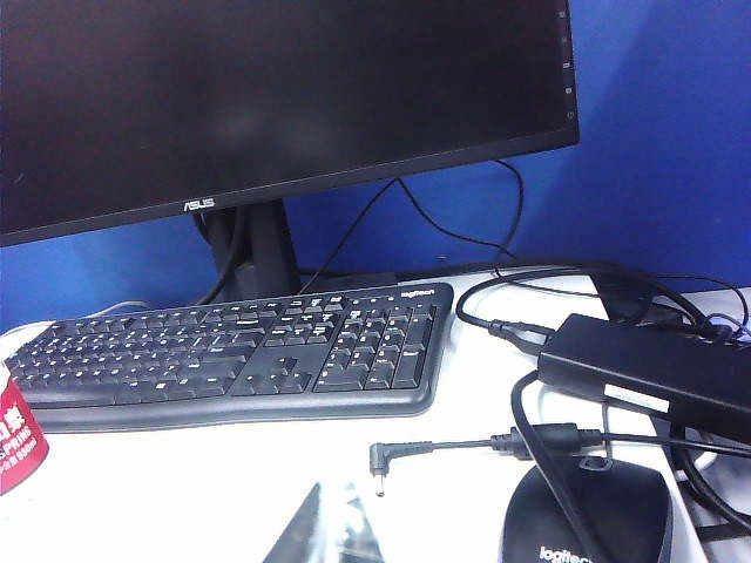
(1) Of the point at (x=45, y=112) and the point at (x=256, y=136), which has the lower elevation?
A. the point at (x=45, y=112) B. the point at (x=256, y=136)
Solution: B
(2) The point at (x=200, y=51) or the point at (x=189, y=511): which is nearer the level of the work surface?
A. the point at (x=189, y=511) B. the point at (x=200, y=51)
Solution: A
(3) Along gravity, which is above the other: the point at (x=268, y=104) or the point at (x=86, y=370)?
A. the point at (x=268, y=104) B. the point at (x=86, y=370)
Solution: A
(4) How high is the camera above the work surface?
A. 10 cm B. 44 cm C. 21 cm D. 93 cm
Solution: C
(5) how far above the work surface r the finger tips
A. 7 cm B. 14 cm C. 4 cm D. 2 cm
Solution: B
